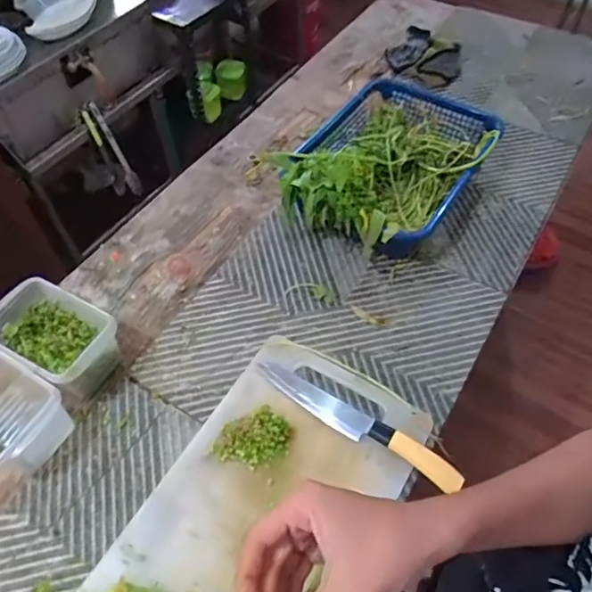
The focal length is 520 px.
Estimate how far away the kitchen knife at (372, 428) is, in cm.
65.8
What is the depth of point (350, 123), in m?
0.798
